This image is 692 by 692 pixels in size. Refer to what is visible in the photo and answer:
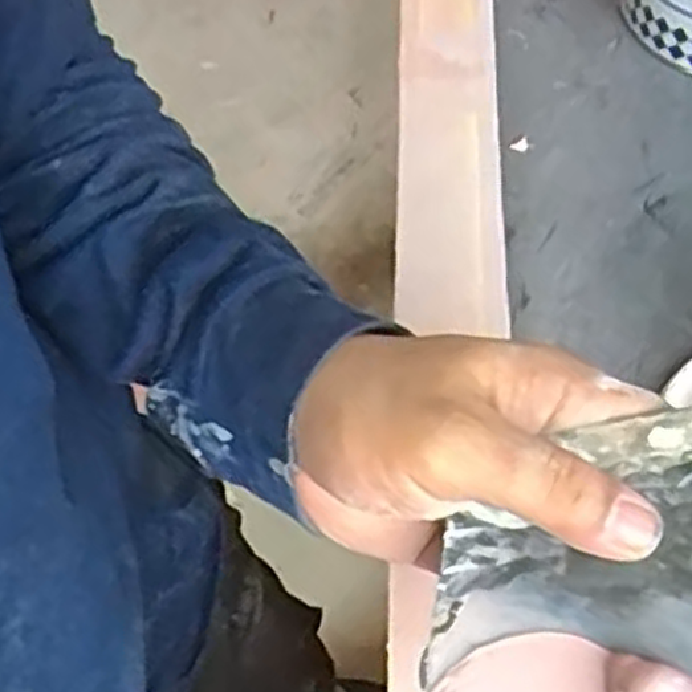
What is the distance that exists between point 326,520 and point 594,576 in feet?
0.290

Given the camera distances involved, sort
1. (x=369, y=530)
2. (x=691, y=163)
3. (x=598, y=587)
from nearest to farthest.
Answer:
(x=598, y=587) < (x=369, y=530) < (x=691, y=163)

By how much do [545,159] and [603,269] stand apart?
9.0 cm

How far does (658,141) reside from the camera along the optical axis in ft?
1.992

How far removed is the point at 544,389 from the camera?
0.282 m

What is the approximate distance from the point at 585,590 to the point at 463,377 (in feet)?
0.224

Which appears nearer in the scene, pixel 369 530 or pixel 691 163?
pixel 369 530

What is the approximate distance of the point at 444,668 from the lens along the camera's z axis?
0.268m

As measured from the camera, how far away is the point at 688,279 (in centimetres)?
56.0

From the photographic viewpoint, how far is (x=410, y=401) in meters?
0.269

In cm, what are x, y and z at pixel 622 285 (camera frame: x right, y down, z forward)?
(16.8, -3.6, 56.6)

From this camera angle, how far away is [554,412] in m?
0.281

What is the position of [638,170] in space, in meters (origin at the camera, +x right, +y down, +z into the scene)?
(0.190, -0.113, 0.603)

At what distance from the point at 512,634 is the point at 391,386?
0.076m

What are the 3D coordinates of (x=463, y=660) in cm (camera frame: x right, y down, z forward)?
(3.3, 8.6, 26.6)

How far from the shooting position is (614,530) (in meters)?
0.261

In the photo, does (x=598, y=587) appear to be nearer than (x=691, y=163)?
Yes

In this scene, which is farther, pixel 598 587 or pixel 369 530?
pixel 369 530

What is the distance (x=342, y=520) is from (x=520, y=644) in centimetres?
7.2

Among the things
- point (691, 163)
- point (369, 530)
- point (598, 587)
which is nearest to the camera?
point (598, 587)

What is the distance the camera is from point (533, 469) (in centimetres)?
25.8

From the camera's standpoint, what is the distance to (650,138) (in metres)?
0.608
